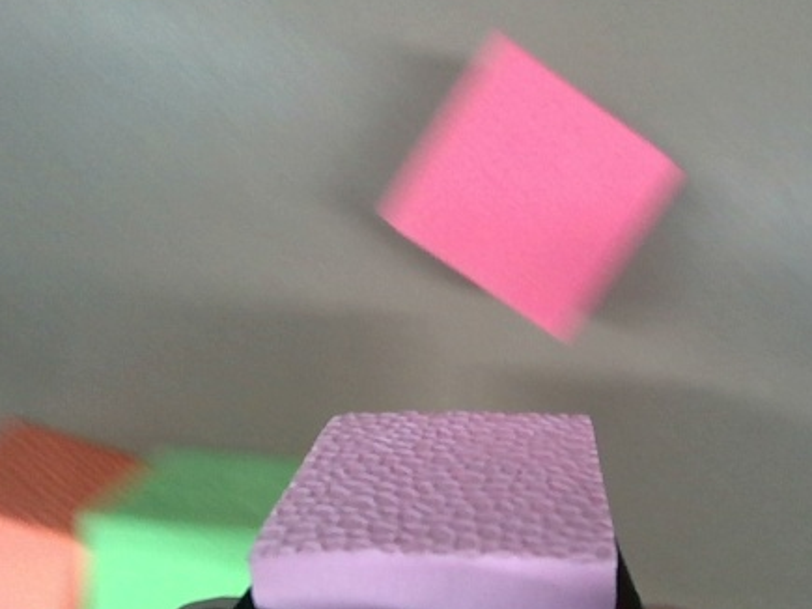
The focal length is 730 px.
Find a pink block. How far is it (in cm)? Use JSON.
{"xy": [527, 187], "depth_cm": 19.8}
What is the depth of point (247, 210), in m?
0.258
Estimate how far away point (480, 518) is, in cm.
12.3
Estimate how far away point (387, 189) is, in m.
0.257
